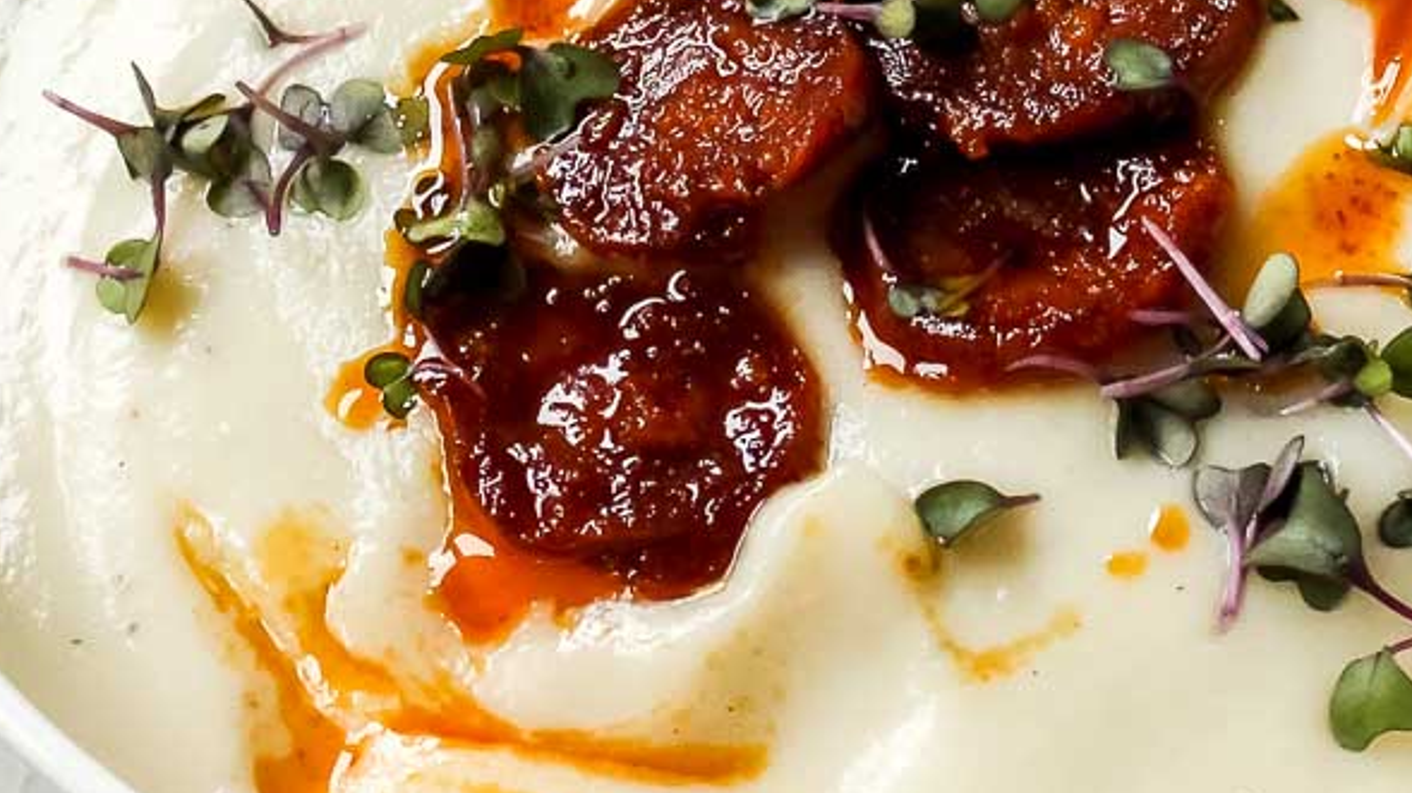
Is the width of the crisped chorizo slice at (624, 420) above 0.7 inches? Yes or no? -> yes
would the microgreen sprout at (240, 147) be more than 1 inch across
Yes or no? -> no
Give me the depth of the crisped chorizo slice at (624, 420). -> Around 20 inches.
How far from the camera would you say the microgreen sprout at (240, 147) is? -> Roughly 21 inches from the viewpoint.
